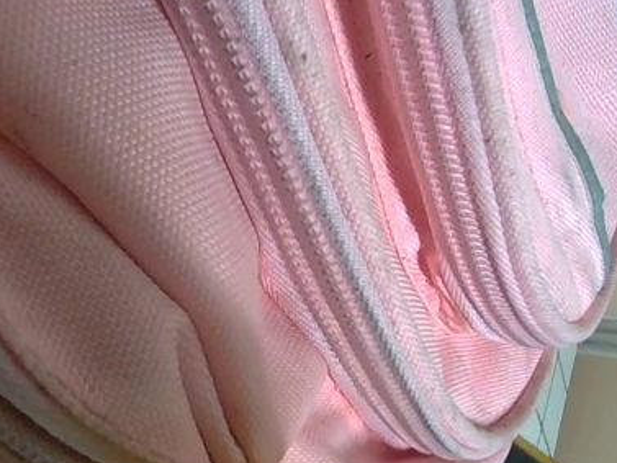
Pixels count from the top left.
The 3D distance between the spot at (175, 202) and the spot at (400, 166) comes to 5.0 cm.
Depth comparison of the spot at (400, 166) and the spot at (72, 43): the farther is the spot at (400, 166).
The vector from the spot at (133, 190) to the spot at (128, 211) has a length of 0.3 cm.
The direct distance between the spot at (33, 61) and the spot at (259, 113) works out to 3.0 cm.
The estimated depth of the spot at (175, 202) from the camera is 8.9 cm.
